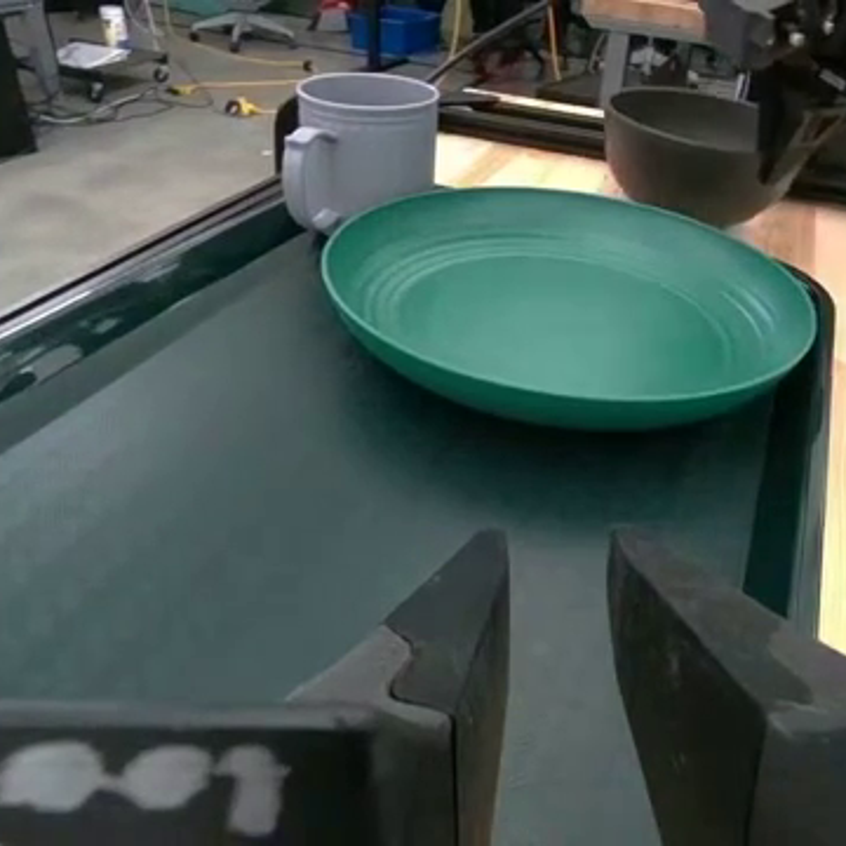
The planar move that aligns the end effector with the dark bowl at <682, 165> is 10.8 cm to the right and 4.9 cm up.
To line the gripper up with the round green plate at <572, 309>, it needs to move 3.1 cm to the right.
